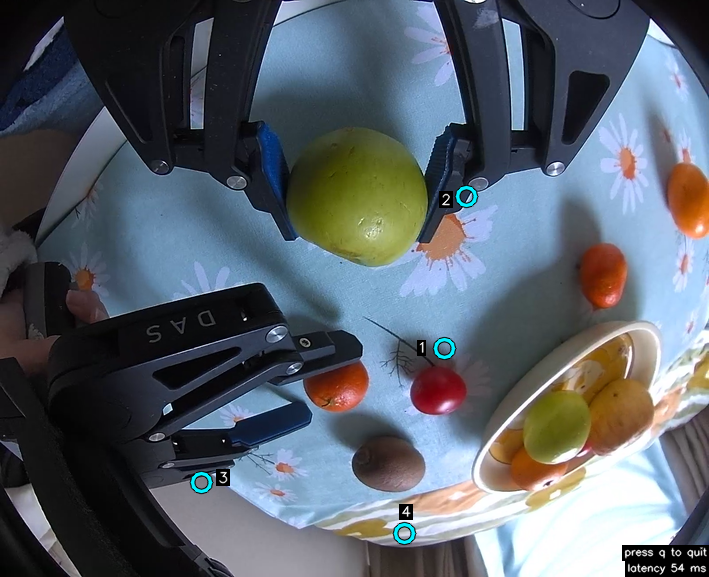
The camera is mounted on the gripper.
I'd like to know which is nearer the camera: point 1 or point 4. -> Point 1.
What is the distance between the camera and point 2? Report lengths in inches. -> Approximately 3.2 in.
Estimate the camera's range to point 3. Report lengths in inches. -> Approximately 22.1 in.
